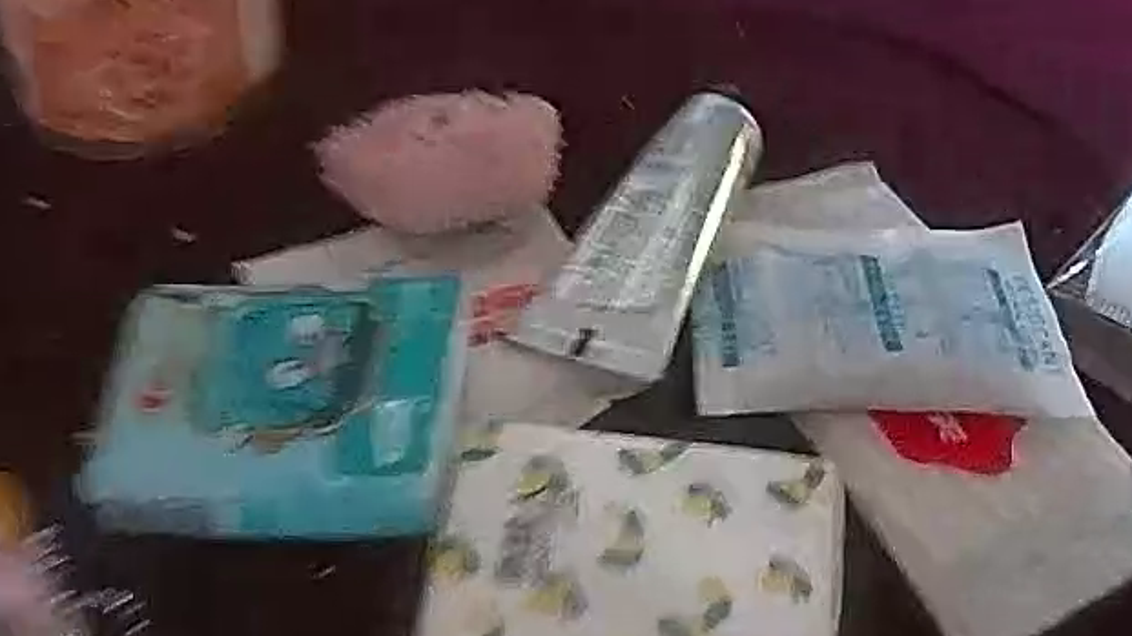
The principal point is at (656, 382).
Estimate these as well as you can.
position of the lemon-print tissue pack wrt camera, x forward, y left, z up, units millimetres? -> (196, 0, -30)
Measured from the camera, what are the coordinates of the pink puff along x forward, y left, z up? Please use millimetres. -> (257, 48, 60)
